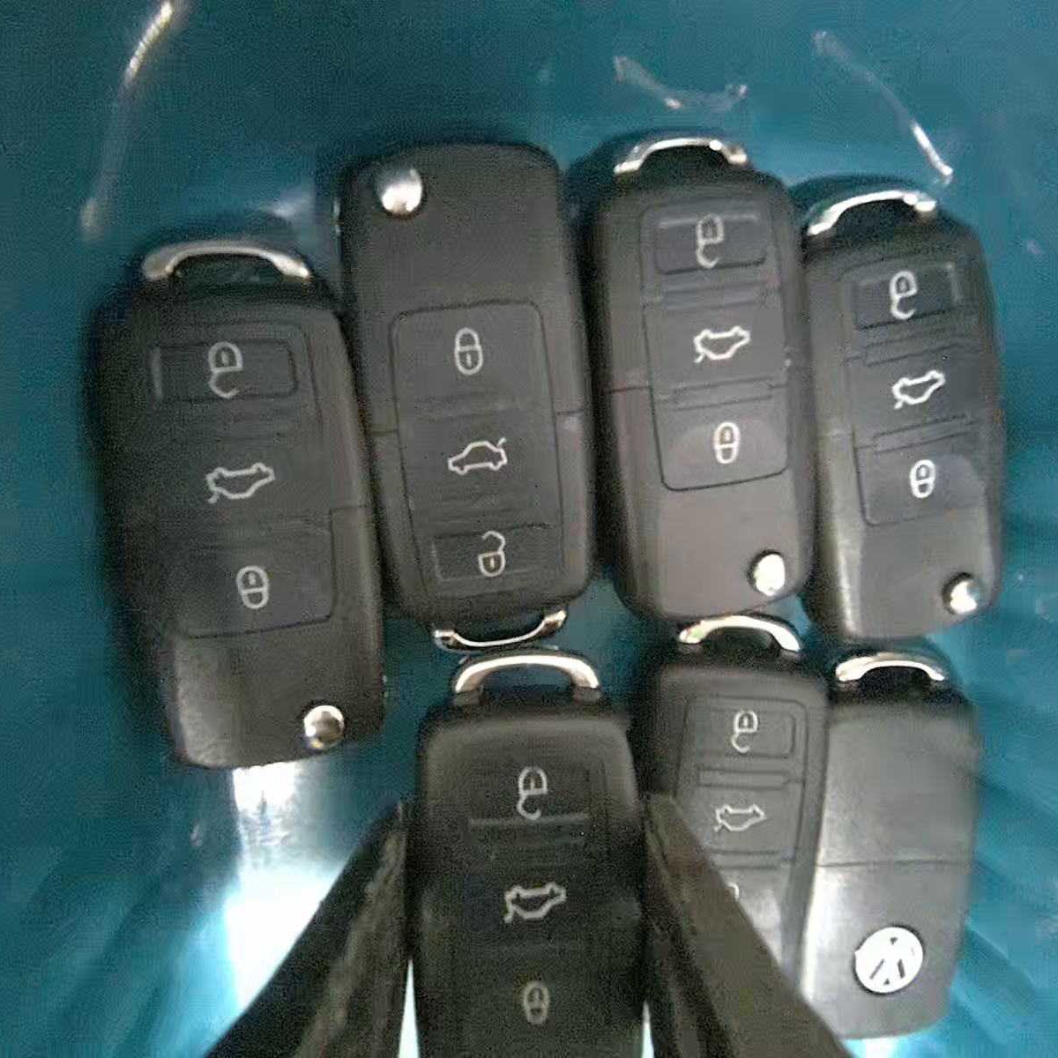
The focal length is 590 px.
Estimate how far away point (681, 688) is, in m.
0.094
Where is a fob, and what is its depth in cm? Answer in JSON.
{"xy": [236, 487], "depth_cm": 7.8}
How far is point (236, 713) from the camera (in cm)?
8.2
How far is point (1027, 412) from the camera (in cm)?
9.7
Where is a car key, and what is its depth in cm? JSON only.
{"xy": [524, 828], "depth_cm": 8.3}
